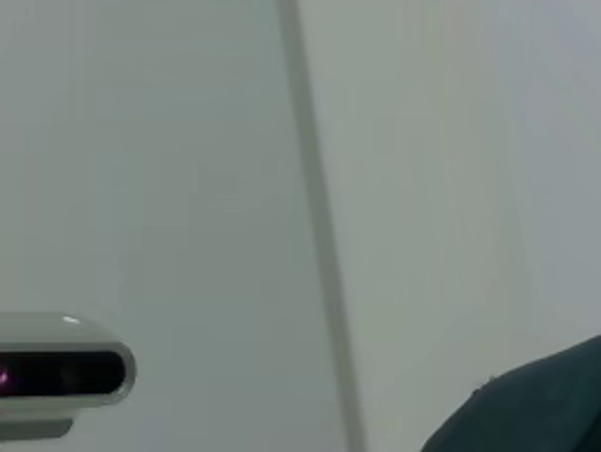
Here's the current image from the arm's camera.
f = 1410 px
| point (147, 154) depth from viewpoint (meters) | 1.570 |
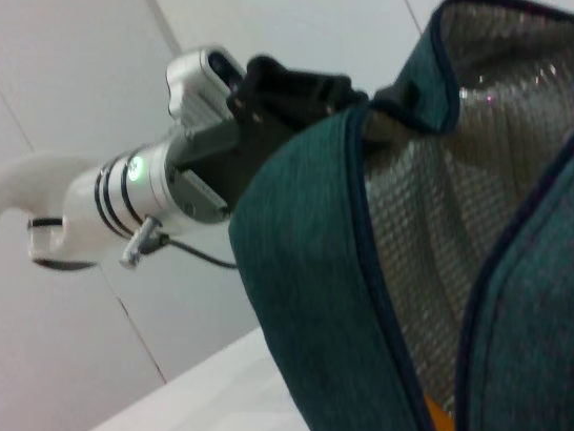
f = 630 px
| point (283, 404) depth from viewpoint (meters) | 0.561 |
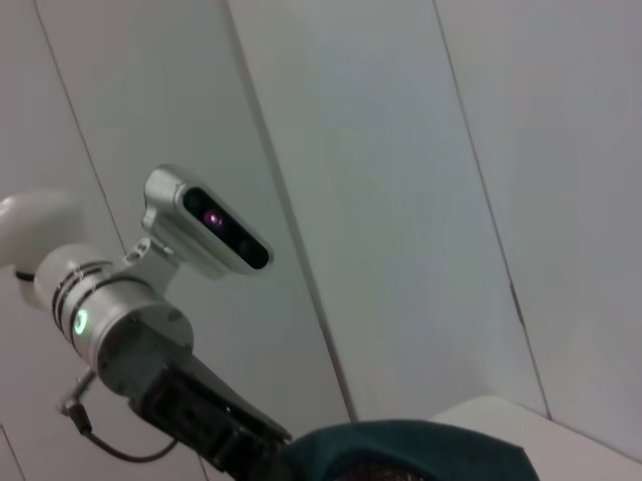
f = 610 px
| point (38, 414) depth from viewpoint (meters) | 1.386 |
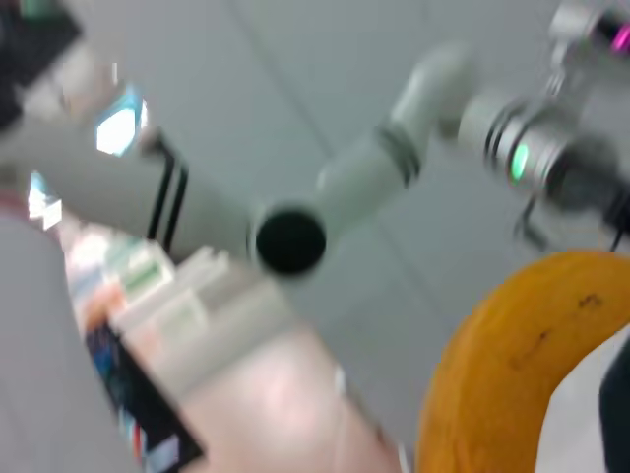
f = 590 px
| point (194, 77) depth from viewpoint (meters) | 1.306 |
